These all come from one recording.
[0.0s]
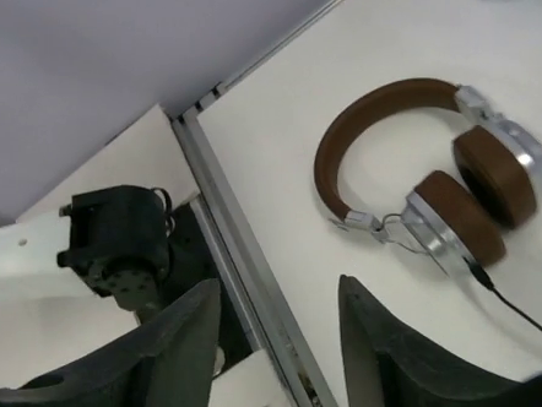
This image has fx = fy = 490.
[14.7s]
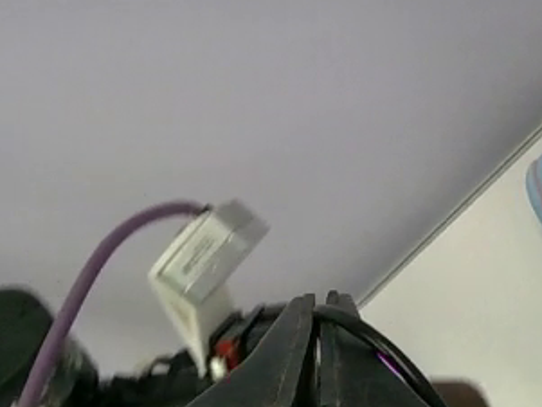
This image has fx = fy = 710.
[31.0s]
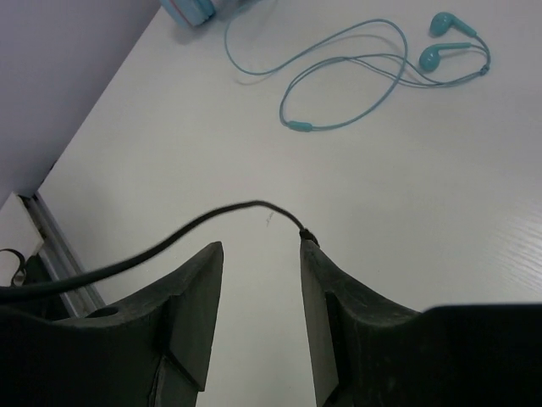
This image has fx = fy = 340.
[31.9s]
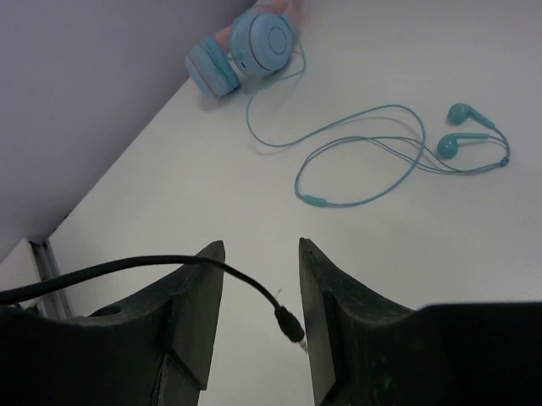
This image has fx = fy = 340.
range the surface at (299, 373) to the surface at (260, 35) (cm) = 37
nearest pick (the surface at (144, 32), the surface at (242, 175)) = surface at (242, 175)
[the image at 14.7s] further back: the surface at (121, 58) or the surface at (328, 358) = surface at (121, 58)
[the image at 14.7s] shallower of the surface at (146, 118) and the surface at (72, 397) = surface at (72, 397)
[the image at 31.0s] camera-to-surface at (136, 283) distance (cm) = 36
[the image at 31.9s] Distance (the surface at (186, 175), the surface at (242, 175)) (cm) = 10
